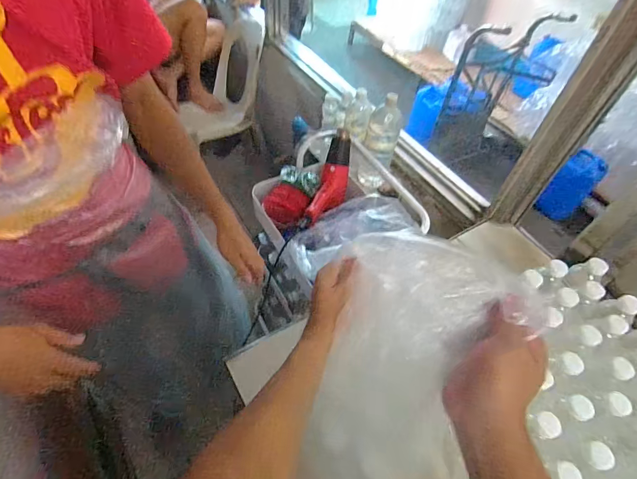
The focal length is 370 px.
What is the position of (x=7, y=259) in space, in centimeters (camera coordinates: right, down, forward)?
(-40.2, 2.5, 47.7)

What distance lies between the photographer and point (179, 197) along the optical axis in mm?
681

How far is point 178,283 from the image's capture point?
2.392ft

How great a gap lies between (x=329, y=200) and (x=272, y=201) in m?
0.17

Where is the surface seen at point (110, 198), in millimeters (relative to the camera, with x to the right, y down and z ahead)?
(-294, -58, 521)

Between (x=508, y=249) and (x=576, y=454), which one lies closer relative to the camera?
(x=576, y=454)

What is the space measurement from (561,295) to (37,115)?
0.82 m

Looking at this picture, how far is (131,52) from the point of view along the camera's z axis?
522mm

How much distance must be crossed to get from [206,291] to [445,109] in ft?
7.53

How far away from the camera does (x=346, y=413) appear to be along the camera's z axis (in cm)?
48.6

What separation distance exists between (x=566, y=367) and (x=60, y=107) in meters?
0.78

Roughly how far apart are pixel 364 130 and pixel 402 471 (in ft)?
2.83

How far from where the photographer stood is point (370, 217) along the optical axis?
2.694 ft

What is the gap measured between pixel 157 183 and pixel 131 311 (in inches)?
9.14

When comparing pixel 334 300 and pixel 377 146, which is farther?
pixel 377 146

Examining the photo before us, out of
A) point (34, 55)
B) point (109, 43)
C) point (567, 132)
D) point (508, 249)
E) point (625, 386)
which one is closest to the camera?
point (34, 55)

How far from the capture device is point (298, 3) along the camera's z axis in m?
2.20

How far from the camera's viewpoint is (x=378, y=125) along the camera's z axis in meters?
1.04

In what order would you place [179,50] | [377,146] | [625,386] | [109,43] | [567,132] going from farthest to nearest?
[179,50], [377,146], [567,132], [625,386], [109,43]

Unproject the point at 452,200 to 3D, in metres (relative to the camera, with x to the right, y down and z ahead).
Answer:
(0.405, -0.120, 1.119)

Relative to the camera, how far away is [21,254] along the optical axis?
1.582ft

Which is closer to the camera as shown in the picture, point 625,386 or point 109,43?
point 109,43

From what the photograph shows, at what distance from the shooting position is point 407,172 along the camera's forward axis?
1.25 metres
